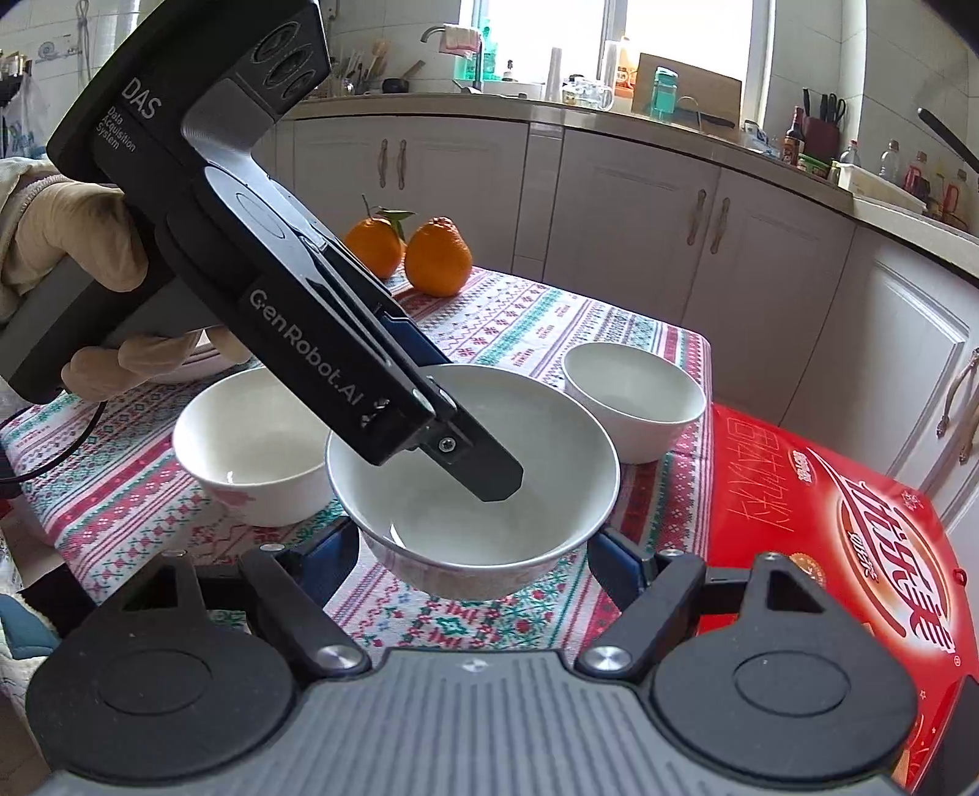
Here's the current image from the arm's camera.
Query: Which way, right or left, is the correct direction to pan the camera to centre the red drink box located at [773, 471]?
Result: Right.
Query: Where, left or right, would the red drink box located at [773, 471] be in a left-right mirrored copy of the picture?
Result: Left.
